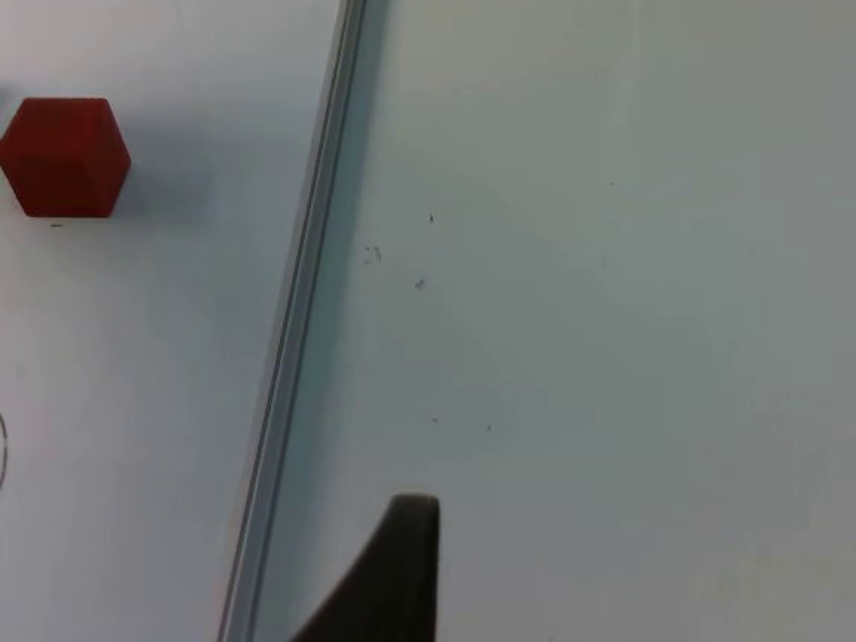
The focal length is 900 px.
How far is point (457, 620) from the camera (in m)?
0.387
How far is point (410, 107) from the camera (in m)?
0.616
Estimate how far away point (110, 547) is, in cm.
40.8
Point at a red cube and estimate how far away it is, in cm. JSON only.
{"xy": [64, 158], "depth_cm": 50.3}
